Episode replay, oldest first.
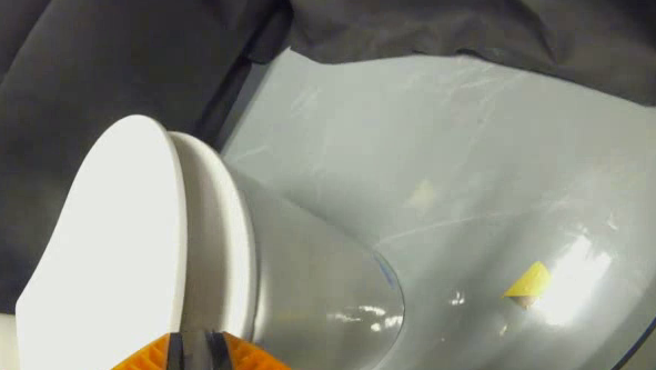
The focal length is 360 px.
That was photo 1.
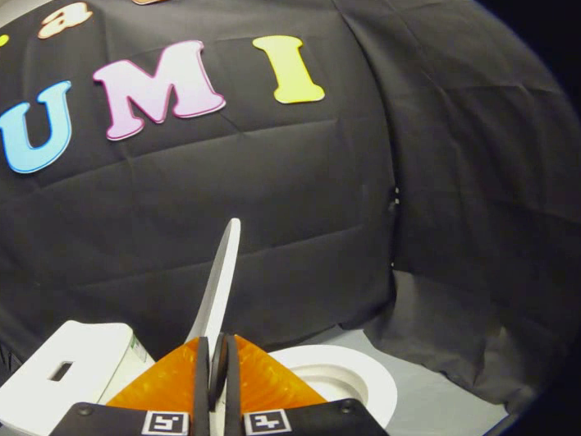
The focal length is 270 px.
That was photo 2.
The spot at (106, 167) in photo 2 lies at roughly 23.6 inches from the camera.
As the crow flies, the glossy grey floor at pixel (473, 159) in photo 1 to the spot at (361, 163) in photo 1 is 7.9 inches.
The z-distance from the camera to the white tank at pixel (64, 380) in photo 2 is 8.3 inches.
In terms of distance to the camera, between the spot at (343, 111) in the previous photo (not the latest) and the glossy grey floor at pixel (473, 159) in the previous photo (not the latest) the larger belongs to the spot at (343, 111) in the previous photo (not the latest).
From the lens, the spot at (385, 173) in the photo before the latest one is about 24.0 inches away.
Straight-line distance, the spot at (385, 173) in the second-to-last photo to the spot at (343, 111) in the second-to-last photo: 6.8 inches.
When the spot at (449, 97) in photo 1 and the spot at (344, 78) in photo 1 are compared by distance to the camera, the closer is the spot at (449, 97) in photo 1.
